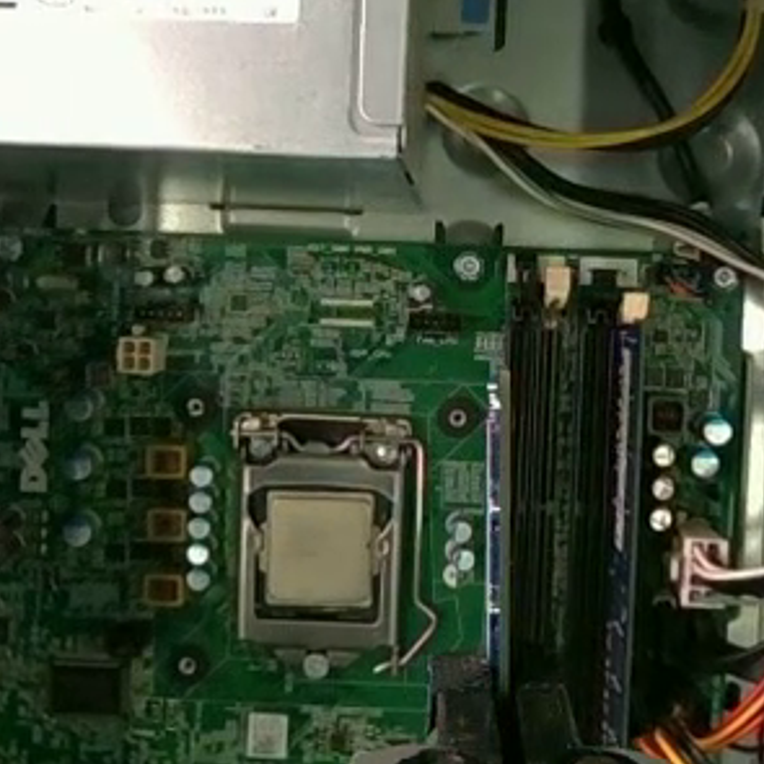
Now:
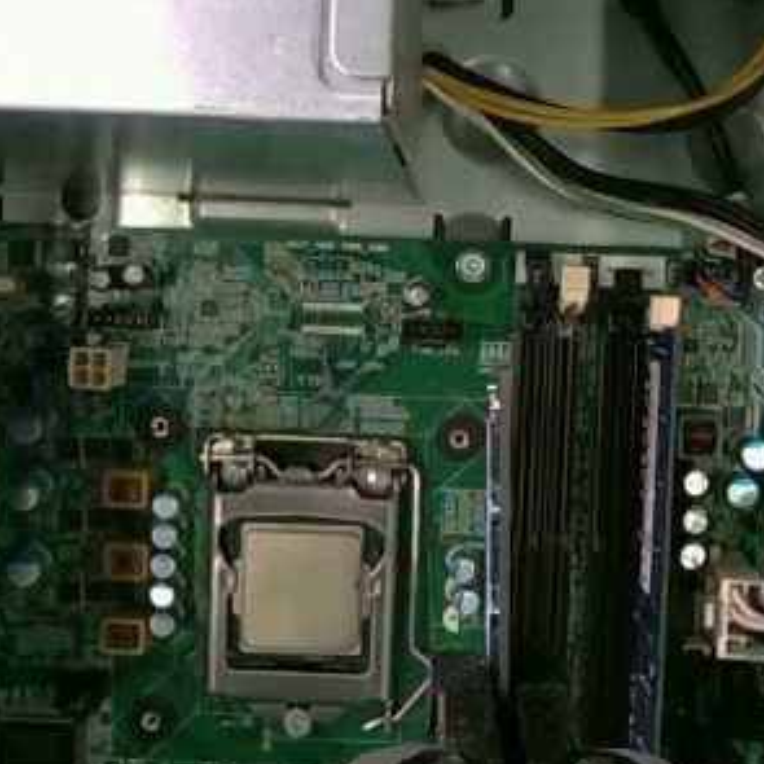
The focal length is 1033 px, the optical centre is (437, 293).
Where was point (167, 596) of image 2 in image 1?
[202, 555]
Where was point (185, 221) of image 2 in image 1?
[216, 227]
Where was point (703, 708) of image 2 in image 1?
[668, 649]
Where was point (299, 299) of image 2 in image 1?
[317, 295]
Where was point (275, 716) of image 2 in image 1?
[296, 660]
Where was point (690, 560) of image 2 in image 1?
[658, 523]
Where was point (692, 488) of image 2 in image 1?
[661, 460]
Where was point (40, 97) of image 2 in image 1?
[137, 139]
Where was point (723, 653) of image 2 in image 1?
[686, 602]
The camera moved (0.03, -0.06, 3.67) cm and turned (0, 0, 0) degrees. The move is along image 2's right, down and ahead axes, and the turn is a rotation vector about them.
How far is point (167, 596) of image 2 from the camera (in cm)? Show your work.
Match in image 1: (202, 555)
Lens distortion: small
Corrected for the turn = (202, 555) rotated by (0, 0, 0) degrees = (202, 555)
Parallax in y = 555 - 596 = -41 px
Pixels from centre = 555 - 293 = 262 px
Depth = (focal length · move down - pixels from centre · move ahead) / parallax = (1033 · (-0.06) - 262 · 3.67) / (-41) = (-61.98 - 961.54) / (-41) = -1023.52 / (-41) = 25.0 cm
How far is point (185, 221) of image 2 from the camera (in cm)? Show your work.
Match in image 1: (216, 227)
Lens distortion: small
Corrected for the turn = (216, 227) rotated by (0, 0, 0) degrees = (216, 227)
Parallax in x = 216 - 185 = 31 px
Pixels from centre = 216 - 437 = -221 px
Depth = (focal length · move right - pixels from centre · move ahead) / parallax = (1033 · 0.03 - (-221) · 3.67) / 31 = (30.99 - (-811.07)) / 31 = 842.06 / 31 = 27.2 cm
